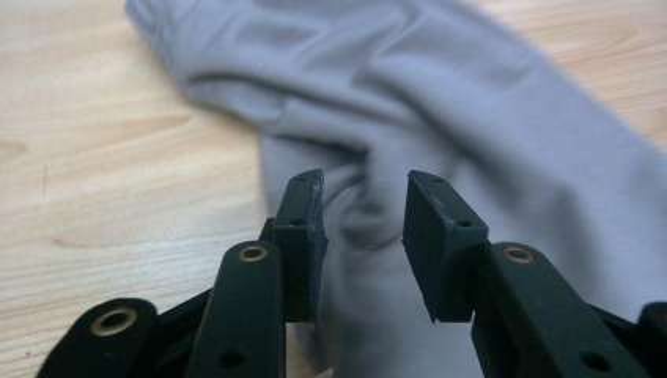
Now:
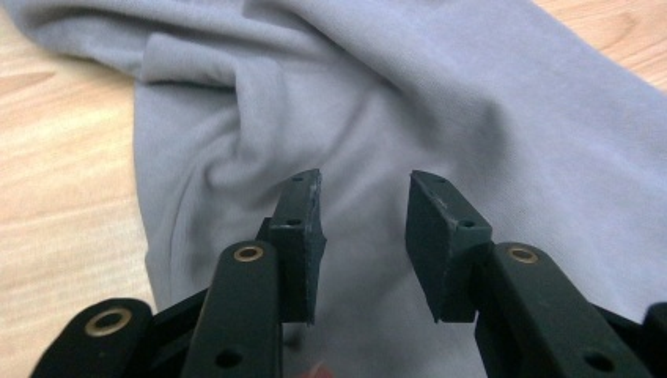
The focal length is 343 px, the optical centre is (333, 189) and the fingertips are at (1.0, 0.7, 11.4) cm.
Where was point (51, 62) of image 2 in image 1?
[187, 108]
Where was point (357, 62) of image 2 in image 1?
[444, 132]
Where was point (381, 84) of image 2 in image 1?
[465, 153]
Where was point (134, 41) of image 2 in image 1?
[270, 103]
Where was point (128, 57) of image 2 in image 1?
[265, 115]
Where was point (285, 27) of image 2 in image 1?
[390, 101]
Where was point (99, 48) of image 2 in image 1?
[243, 106]
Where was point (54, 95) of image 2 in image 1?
[191, 136]
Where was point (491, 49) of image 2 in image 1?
[553, 131]
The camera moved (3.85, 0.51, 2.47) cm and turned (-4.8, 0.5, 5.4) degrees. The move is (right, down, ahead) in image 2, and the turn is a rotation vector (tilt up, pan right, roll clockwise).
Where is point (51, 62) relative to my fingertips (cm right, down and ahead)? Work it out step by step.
Match in image 1: (187, 108)
Lens distortion: small
Corrected for the turn = (187, 108) rotated by (4.8, -0.5, -5.4) degrees = (172, 91)
Disparity in x = 172 - 51 = 121 px
Pixels from centre = 172 - 333 = -161 px
Depth = (focal length * move right - pixels from centre * move ahead) / disparity = (343 * 3.85 - (-161) * 2.47) / 121 = (1320.55 - (-397.67)) / 121 = 1718.22 / 121 = 14.2 cm
Right of the camera = (x - centre x) * depth / focal length = (51 - 333) * 14.2 / 343 = -11.7 cm
Down from the camera = (y - centre y) * depth / focal length = (62 - 189) * 14.2 / 343 = -5.3 cm
Offset = (right, down, depth) - fingertips = (-11.7, -5.3, 14.2) - (1.0, 0.7, 11.4) = (-12.7, -6.0, 2.8) cm
Would the fingertips close on that exact spot? no
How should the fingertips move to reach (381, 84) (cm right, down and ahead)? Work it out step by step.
Match in image 1: (465, 153)
Lens distortion: small
Corrected for the turn = (465, 153) rotated by (4.8, -0.5, -5.4) degrees = (458, 111)
Disparity in x = 458 - 381 = 77 px
Pixels from centre = 458 - 333 = 125 px
Depth = (focal length * move right - pixels from centre * move ahead) / disparity = (343 * 3.85 - 125 * 2.47) / 77 = (1320.55 - 308.75) / 77 = 1011.8 / 77 = 13.1 cm
Right of the camera = (x - centre x) * depth / focal length = (381 - 333) * 13.1 / 343 = 1.8 cm
Down from the camera = (y - centre y) * depth / focal length = (84 - 189) * 13.1 / 343 = -4.0 cm
Offset = (right, down, depth) - fingertips = (1.8, -4.0, 13.1) - (1.0, 0.7, 11.4) = (0.8, -4.7, 1.7) cm
Would the fingertips close on that exact spot? no
